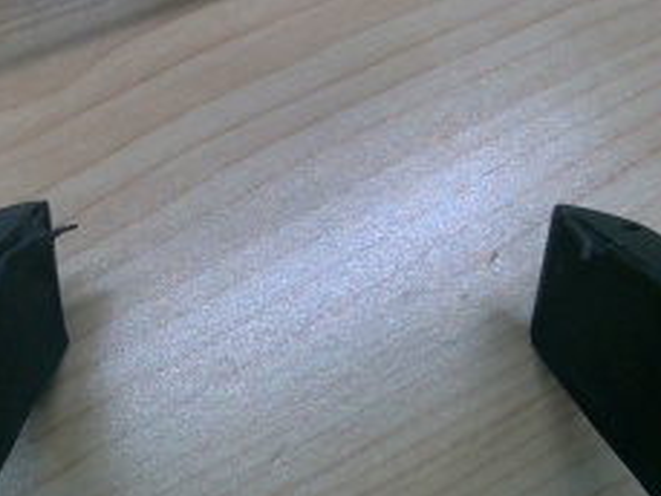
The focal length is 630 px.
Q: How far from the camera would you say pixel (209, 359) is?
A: 0.103m
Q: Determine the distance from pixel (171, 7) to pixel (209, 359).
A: 0.079m
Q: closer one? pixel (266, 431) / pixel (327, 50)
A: Pixel (266, 431)
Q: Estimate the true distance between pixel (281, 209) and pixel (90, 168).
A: 0.037m
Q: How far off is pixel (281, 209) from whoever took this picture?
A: 0.116m
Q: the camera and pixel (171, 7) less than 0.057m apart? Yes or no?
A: No
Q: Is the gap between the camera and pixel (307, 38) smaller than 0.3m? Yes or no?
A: Yes
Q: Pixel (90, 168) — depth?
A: 0.115m
